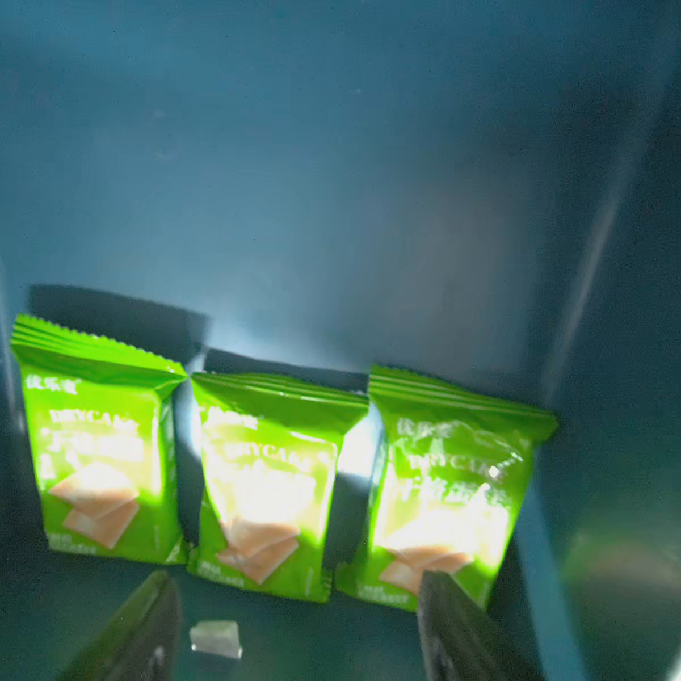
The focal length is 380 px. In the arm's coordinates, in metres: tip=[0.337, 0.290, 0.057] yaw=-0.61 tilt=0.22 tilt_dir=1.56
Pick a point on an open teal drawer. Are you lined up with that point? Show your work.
Open teal drawer: at (295, 176)
Spot straight below the gripper: (327, 522)
Error right in the picture: about -0.012 m
Error up in the picture: about 0.088 m
Picture right, in the arm's axes = (cos(yaw), sin(yaw)) = (cos(-0.61), sin(-0.61)) = (0.820, -0.573)
Picture up, in the arm's axes = (-sin(yaw), cos(yaw)) = (0.573, 0.820)
Move = error right * picture right + error up * picture up = -0.012 * (0.820, -0.573) + 0.088 * (0.573, 0.820) = (0.041, 0.079) m
Goal = tip + move = (0.337, 0.290) + (0.041, 0.079) = (0.378, 0.369) m
Distance to move = sqrt(0.041^2 + 0.079^2) = 0.089 m
Lined up (within 0.02 m)? 0.089 >= 0.02, so no
